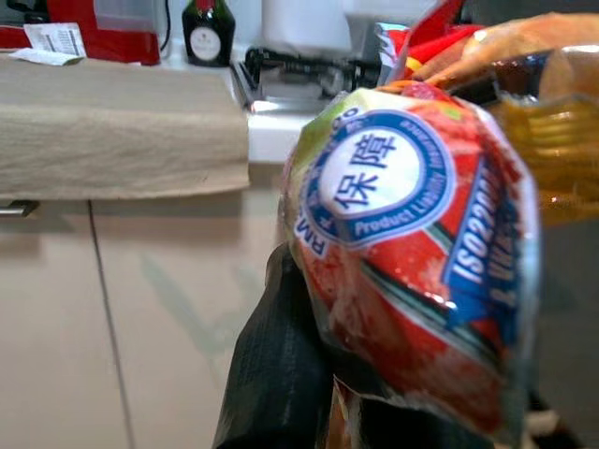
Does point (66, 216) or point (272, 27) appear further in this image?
point (272, 27)

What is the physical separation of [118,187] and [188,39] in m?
0.482

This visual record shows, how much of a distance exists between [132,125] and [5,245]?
186 millimetres

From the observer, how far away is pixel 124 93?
391 millimetres

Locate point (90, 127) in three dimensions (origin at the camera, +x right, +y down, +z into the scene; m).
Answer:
(-0.170, -0.074, 0.307)

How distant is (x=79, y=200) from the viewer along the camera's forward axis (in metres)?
0.360

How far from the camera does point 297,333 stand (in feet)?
0.201

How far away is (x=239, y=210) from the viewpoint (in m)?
0.389

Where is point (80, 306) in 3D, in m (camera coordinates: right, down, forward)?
(-0.239, 0.095, 0.410)

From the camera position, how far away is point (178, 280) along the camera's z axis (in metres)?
0.415

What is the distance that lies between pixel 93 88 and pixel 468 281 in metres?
0.439

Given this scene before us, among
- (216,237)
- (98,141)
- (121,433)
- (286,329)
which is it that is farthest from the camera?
(121,433)

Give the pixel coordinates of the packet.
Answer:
(412, 243)

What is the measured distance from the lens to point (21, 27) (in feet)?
1.820

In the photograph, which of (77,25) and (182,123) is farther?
(77,25)

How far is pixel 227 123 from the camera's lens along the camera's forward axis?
338mm

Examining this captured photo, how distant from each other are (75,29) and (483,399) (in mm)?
693

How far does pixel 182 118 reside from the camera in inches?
12.95
